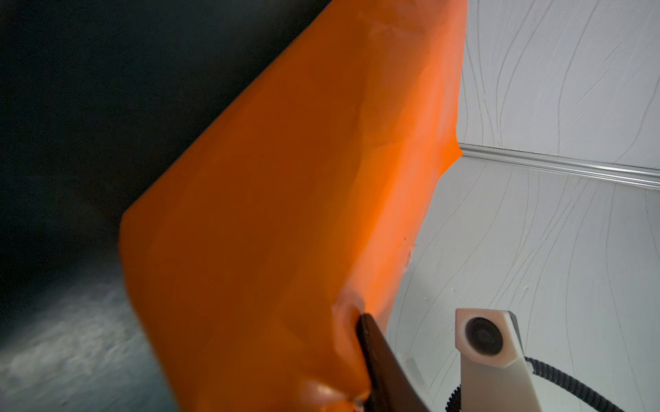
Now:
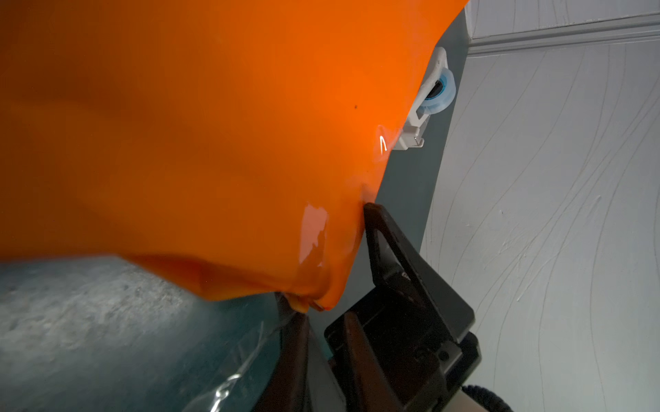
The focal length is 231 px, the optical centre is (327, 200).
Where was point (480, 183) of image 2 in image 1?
[436, 260]
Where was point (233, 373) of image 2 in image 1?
out of view
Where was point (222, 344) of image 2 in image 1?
out of view
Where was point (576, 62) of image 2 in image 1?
[507, 176]
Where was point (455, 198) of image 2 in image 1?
[415, 271]
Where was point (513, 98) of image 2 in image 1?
[463, 192]
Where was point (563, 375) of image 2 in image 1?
out of view
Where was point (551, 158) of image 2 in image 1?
[491, 248]
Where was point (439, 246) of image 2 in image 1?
[399, 316]
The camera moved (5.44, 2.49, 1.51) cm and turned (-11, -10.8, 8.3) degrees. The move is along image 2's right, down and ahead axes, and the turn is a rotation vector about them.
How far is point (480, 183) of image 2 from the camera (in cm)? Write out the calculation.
Match in image 1: (436, 260)
Lens distortion: small
Corrected for the turn = (436, 260) rotated by (11, 10.8, -8.3) degrees = (497, 198)
Disparity in x = 497 - 480 = 17 px
Pixels from centre = 497 - 327 = 170 px
Depth = (focal length * move right - pixels from centre * move ahead) / disparity = (231 * 5.44 - 170 * 1.51) / 17 = (1256.64 - 256.7) / 17 = 999.94 / 17 = 58.8 cm
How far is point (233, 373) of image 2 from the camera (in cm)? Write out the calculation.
Match in image 1: out of view, so can't triangulate
Depth by eye ≈ 18.4 cm
